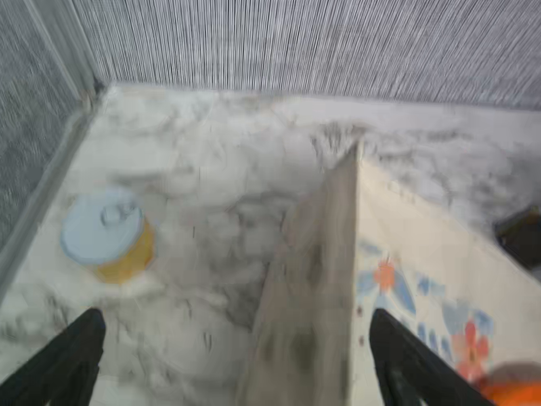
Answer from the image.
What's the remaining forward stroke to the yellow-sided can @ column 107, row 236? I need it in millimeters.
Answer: 127 millimeters
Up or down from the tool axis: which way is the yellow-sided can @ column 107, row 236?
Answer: down
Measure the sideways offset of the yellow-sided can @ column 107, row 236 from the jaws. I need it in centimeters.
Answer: 10.9 centimeters left
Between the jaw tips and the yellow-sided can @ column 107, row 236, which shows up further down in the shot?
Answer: the jaw tips
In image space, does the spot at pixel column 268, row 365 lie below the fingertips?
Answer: yes
